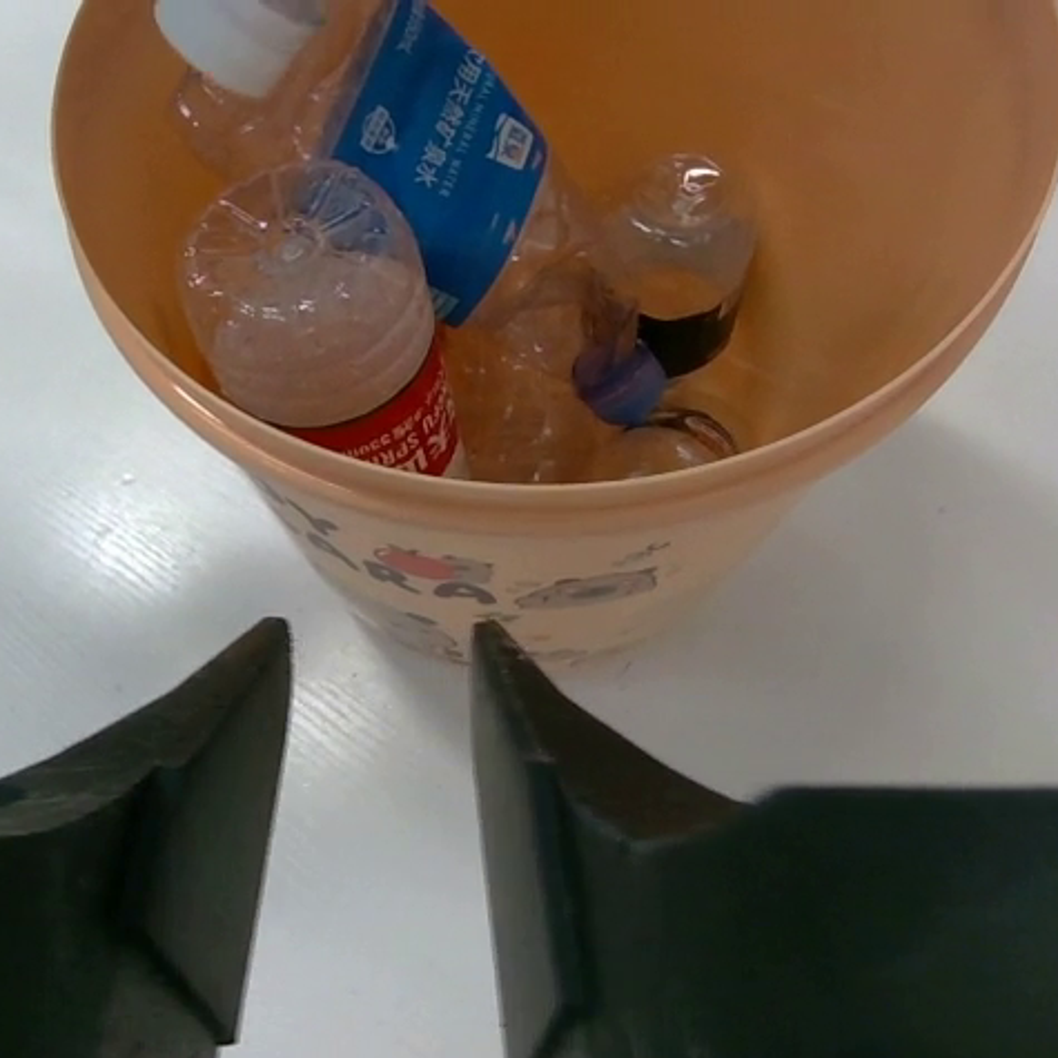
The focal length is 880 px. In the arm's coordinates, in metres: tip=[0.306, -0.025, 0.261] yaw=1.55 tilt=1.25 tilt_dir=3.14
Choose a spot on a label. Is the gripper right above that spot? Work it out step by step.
Label: pixel (439, 132)
Where the gripper would land: (440, 785)
Offset right in the image ≈ 0.009 m
Offset up in the image ≈ 0.169 m
Image right, in the arm's axes = (cos(yaw), sin(yaw)) = (cos(1.55), sin(1.55)) = (0.021, 1.000)
Image up, in the arm's axes = (-sin(yaw), cos(yaw)) = (-1.000, 0.021)
Move = offset right × image right + offset up × image up = 0.009 × (0.021, 1.000) + 0.169 × (-1.000, 0.021) = (-0.169, 0.013) m
Target = tip + move = (0.306, -0.025) + (-0.169, 0.013) = (0.137, -0.012) m
Distance to move = √((-0.169)² + 0.013²) = 0.169 m
Lined up (within 0.02 m)? 0.169 ≥ 0.02, so no
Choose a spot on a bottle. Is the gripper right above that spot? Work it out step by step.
Bottle: pixel (306, 295)
Where the gripper would land: (440, 785)
Offset right in the image ≈ -0.021 m
Offset up in the image ≈ 0.090 m
Image right, in the arm's axes = (cos(yaw), sin(yaw)) = (cos(1.55), sin(1.55)) = (0.021, 1.000)
Image up, in the arm's axes = (-sin(yaw), cos(yaw)) = (-1.000, 0.021)
Move = offset right × image right + offset up × image up = -0.021 × (0.021, 1.000) + 0.090 × (-1.000, 0.021) = (-0.090, -0.019) m
Target = tip + move = (0.306, -0.025) + (-0.090, -0.019) = (0.216, -0.044) m
Distance to move = √((-0.090)² + (-0.019)²) = 0.092 m
Lined up (within 0.02 m)? 0.092 ≥ 0.02, so no
